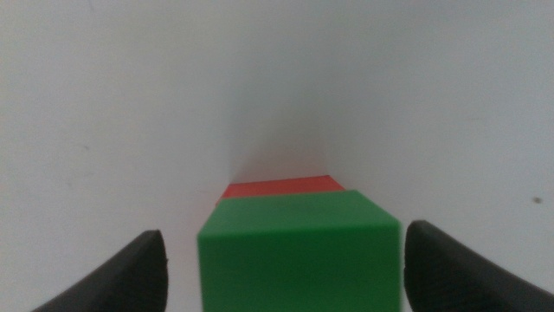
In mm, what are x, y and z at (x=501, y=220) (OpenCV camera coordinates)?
(109, 31, 192)

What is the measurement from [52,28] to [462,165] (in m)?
0.20

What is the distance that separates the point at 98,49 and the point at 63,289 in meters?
0.11

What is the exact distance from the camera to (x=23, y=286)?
0.18 meters

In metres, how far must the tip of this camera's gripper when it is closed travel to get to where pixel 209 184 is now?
0.07

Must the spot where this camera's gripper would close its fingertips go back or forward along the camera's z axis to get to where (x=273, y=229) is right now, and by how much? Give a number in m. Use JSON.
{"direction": "back", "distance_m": 0.027}

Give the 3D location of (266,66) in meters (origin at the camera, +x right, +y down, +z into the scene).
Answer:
(-0.005, -0.041, 0.181)

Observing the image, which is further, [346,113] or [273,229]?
[346,113]

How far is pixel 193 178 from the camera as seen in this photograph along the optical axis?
0.18 m

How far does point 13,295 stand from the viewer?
182 mm

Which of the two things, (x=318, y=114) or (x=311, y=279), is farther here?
(x=318, y=114)

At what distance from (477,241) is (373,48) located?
106mm

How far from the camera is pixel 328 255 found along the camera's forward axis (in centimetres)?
9.1

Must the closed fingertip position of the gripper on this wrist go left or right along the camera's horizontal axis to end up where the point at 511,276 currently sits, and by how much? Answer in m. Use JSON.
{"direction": "right", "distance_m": 0.047}

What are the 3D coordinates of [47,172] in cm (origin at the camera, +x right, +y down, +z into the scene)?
(-10.4, 0.8, 17.8)

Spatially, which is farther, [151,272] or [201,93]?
[201,93]

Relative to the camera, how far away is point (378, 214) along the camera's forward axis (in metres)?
0.17

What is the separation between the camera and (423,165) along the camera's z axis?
0.621 ft

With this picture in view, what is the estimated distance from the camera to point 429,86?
18.7cm

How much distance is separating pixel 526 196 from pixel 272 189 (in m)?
0.12

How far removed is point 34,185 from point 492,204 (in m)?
0.21

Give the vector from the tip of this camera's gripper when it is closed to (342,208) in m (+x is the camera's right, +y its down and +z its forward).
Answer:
(0.021, -0.011, 0.030)

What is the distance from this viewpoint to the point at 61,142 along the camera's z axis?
0.18m

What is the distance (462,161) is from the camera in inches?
7.45
